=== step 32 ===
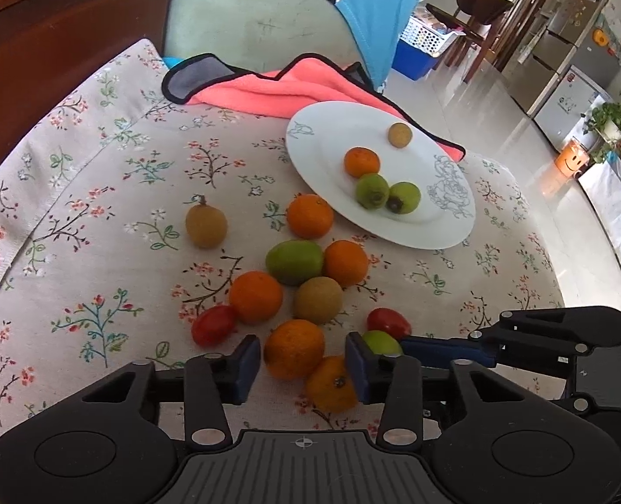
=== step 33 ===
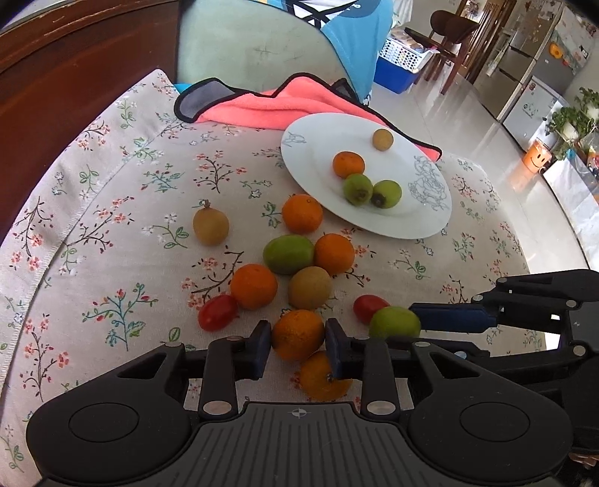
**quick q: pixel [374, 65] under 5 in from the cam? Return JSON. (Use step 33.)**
{"value": false}

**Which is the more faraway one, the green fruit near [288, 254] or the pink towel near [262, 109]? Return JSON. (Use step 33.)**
{"value": "pink towel"}

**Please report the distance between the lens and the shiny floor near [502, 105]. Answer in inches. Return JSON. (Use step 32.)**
{"value_in": 86.2}

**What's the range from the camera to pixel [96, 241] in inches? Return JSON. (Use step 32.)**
{"value_in": 7.1}

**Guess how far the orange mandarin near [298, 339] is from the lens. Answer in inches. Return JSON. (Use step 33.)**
{"value_in": 5.5}

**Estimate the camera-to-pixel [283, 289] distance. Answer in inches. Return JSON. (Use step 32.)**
{"value_in": 8.0}

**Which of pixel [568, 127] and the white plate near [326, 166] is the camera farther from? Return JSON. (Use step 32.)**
{"value": "pixel [568, 127]"}

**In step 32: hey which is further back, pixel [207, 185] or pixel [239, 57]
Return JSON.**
{"value": "pixel [239, 57]"}

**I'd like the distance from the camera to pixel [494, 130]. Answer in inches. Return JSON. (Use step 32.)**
{"value_in": 64.5}

